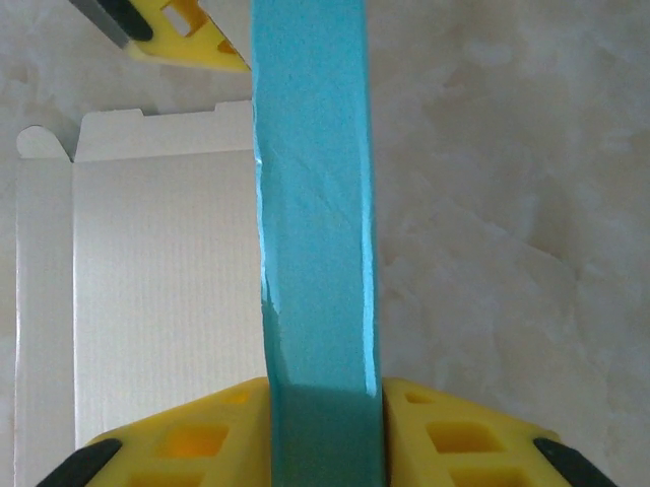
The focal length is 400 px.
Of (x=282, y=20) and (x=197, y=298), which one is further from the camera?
(x=197, y=298)

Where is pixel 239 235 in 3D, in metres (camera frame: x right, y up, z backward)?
(-0.046, 0.006, -0.212)

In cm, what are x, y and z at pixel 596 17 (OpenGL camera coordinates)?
(14.8, 12.6, -21.6)

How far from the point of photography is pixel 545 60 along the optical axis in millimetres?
215

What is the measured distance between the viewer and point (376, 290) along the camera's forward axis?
80mm

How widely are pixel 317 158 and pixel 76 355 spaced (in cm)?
19.6

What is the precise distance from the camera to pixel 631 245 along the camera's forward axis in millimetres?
205

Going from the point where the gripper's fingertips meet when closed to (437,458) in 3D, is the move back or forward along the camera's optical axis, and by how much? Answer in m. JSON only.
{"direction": "back", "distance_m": 0.034}

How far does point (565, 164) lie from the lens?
0.210 metres

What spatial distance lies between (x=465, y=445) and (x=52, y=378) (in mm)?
220

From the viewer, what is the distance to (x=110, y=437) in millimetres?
65

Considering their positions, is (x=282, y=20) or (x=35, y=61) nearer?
(x=282, y=20)

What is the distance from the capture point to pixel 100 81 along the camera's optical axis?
8.76 inches

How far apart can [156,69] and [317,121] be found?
182 mm

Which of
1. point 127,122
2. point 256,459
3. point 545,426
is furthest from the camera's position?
point 127,122

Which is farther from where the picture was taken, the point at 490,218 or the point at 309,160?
the point at 490,218

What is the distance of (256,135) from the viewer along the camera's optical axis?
0.085m

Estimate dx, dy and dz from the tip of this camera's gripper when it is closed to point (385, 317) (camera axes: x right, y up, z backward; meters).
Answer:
(0.030, 0.000, -0.113)

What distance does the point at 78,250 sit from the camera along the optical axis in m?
0.214

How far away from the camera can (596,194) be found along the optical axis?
0.208 metres

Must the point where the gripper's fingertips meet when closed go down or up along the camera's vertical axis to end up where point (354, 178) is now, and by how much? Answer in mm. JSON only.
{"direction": "up", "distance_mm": 50}

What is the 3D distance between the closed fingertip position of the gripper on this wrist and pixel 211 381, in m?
0.132

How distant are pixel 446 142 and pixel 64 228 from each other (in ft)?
0.695

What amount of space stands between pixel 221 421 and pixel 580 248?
205 millimetres

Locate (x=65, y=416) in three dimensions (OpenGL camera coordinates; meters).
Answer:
(-0.136, -0.088, -0.207)

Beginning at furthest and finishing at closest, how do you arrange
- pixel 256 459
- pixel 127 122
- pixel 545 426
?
1. pixel 127 122
2. pixel 545 426
3. pixel 256 459
